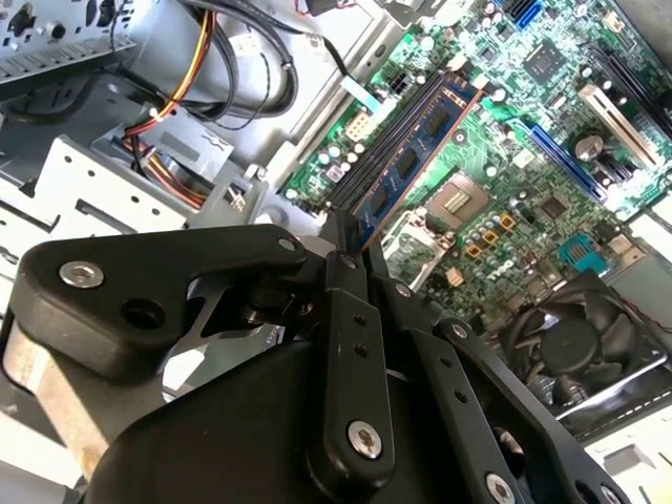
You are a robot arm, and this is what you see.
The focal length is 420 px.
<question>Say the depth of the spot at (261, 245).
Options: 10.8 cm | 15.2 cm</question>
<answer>10.8 cm</answer>
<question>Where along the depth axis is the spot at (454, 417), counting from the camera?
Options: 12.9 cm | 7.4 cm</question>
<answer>7.4 cm</answer>
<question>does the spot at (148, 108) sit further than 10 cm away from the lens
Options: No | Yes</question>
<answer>Yes</answer>
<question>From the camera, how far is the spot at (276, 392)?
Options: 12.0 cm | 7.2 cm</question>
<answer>7.2 cm</answer>
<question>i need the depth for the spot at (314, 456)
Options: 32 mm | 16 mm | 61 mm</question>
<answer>61 mm</answer>
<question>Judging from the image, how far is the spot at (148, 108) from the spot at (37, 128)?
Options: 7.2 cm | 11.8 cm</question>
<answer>7.2 cm</answer>
